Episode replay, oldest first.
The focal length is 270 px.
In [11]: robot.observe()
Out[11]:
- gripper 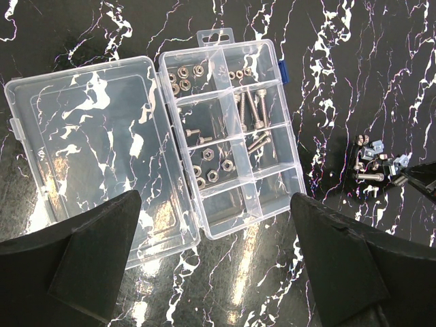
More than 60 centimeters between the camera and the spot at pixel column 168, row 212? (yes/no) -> No.
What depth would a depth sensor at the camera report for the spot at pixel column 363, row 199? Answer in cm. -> 41.1 centimeters.
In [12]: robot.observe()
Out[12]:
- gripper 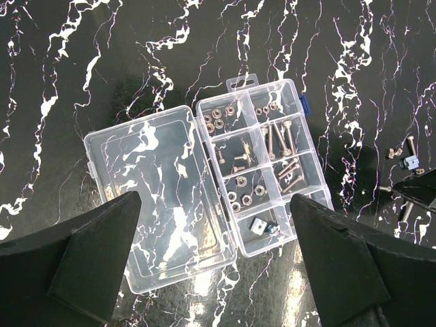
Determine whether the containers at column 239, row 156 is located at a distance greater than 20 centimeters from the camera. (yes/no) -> Yes.
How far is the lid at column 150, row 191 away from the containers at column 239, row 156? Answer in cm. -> 12.4 centimeters.
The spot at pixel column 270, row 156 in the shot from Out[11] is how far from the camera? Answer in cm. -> 34.7 centimeters.
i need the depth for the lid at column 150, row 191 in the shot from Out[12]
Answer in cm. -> 33.8 centimeters.
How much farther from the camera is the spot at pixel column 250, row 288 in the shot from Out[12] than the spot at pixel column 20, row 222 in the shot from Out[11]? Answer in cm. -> 10.4 centimeters.
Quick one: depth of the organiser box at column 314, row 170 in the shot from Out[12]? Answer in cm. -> 35.4 centimeters.
